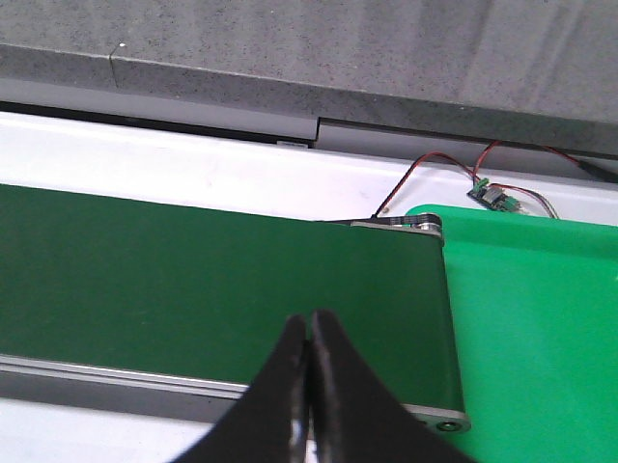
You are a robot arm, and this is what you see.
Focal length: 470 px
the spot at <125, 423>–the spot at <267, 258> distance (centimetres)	16
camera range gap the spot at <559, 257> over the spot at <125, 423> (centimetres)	13
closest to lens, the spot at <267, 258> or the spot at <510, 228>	spot at <267, 258>
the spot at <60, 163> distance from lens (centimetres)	52
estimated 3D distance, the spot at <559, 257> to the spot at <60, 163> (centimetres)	53
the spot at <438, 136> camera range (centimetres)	54
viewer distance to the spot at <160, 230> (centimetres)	38
